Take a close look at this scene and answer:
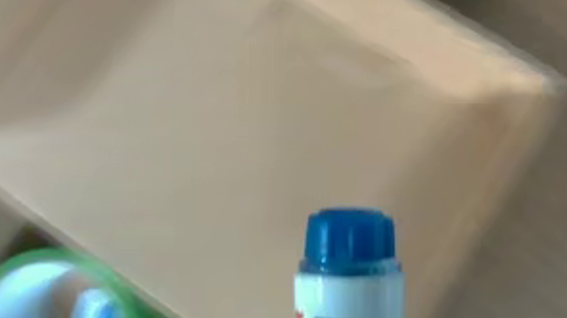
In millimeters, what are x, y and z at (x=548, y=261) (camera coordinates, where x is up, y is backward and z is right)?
(-51, -292, 131)

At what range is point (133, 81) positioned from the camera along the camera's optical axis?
25.9cm

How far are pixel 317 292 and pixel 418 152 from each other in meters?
0.163

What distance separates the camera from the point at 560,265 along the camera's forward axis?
291mm

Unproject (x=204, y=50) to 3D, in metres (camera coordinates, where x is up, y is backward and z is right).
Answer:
(0.043, -0.258, -0.031)

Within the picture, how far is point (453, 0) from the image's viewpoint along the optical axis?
32.0cm

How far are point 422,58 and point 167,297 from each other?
13.4cm

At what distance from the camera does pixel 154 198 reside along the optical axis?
0.805ft

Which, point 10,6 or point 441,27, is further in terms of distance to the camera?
point 10,6

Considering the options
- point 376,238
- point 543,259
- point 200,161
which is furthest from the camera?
point 543,259

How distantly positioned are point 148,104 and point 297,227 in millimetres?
78

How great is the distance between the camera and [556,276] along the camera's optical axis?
0.953ft

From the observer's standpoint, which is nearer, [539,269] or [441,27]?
[441,27]

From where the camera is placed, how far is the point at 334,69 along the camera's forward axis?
0.249 m

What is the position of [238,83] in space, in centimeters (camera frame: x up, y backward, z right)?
(3.0, -25.3, -1.7)

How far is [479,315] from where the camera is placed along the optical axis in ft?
0.978

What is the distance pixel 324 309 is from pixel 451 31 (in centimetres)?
16.8

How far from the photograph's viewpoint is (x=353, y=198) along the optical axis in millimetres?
234

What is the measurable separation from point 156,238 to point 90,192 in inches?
1.26

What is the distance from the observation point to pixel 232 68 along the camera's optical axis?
0.255 m

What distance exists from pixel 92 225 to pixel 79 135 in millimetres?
37

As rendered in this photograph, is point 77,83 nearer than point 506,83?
No

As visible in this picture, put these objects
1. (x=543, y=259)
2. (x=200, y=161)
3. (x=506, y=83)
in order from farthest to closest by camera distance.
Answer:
(x=543, y=259) → (x=200, y=161) → (x=506, y=83)
